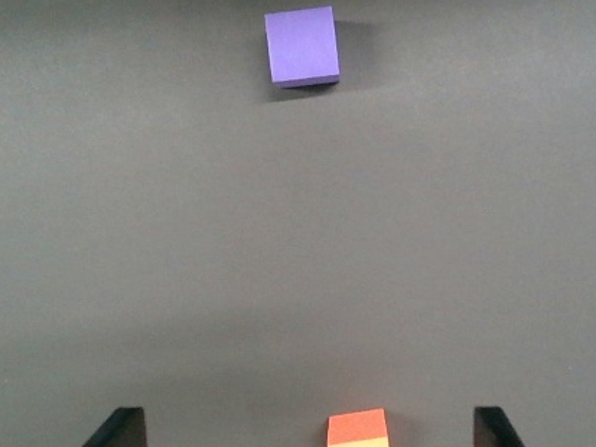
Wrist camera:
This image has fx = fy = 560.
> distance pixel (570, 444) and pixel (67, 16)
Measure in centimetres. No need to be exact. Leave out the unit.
70
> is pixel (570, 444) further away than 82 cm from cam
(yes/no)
No
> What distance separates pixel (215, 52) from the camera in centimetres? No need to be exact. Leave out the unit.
57
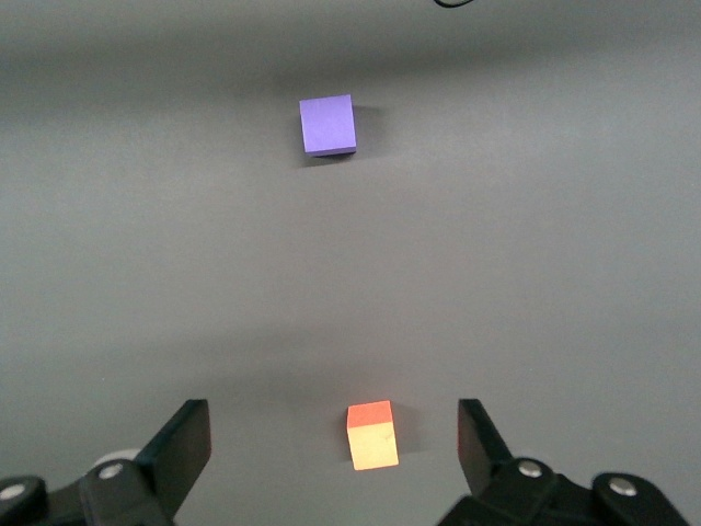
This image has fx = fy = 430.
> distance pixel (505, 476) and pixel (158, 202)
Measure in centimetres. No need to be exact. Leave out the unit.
57
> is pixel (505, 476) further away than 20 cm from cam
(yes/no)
No
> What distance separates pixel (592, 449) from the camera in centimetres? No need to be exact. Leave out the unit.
62
